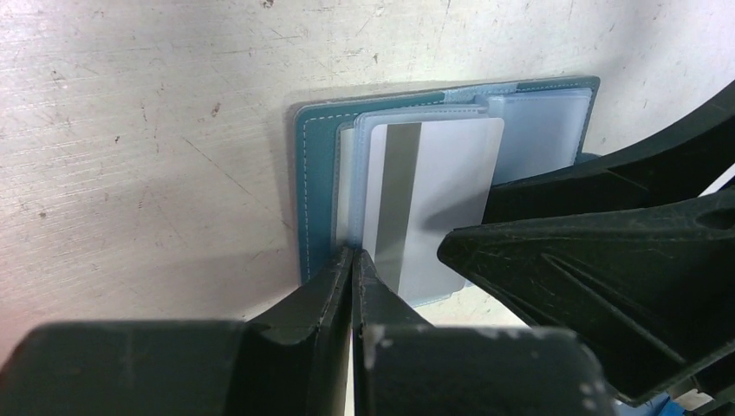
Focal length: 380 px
Q1. How much space is there between your fingertips and the credit cards at (x=442, y=199)?
Options: 0.4 inches | 1.7 inches | 0.8 inches
A1. 1.7 inches

